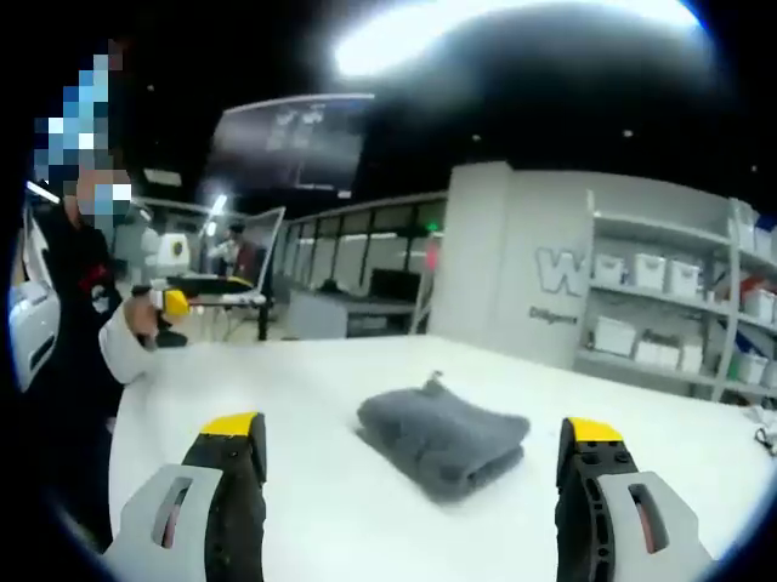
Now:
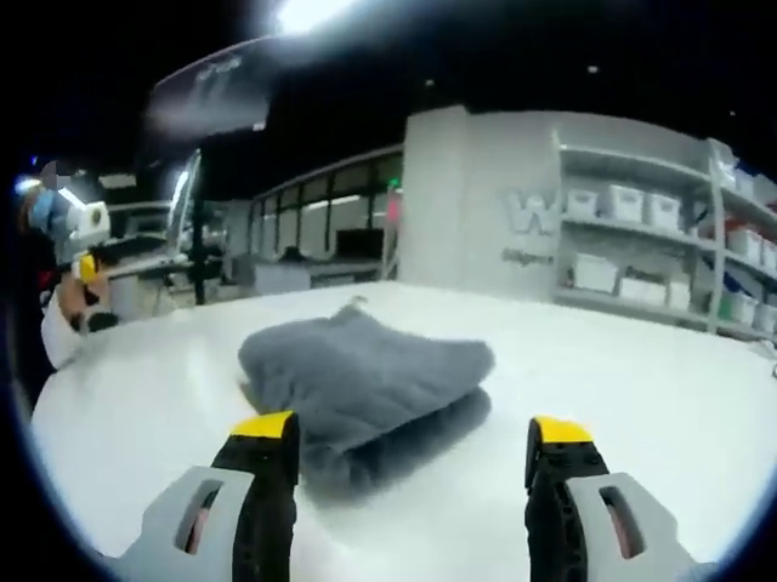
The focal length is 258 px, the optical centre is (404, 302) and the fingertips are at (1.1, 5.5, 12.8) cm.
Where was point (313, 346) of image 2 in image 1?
[431, 417]
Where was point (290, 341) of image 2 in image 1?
[410, 409]
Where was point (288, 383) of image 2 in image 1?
[420, 439]
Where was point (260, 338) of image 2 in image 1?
[379, 403]
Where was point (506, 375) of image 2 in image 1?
[536, 435]
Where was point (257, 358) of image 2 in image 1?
[384, 419]
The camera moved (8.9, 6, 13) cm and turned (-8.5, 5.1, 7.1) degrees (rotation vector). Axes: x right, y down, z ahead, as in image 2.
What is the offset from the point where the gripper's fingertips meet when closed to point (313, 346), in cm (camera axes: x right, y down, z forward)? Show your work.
Match in image 1: (431, 417)
Lens distortion: too large to triangulate
Estimated depth ~ 17.5 cm
Right of the camera ~ -6.5 cm
Down from the camera ~ 3.2 cm
Offset = (right, down, depth) - fingertips = (-6.5, 3.2, 17.5) - (1.1, 5.5, 12.8) = (-7.6, -2.3, 4.7) cm
Between the fingers? no
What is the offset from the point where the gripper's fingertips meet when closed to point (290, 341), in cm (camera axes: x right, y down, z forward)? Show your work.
Match in image 1: (410, 409)
Lens distortion: too large to triangulate
Estimated depth ~ 18.9 cm
Right of the camera ~ -9.1 cm
Down from the camera ~ 3.1 cm
Offset = (right, down, depth) - fingertips = (-9.1, 3.1, 18.9) - (1.1, 5.5, 12.8) = (-10.2, -2.4, 6.1) cm
Between the fingers? no
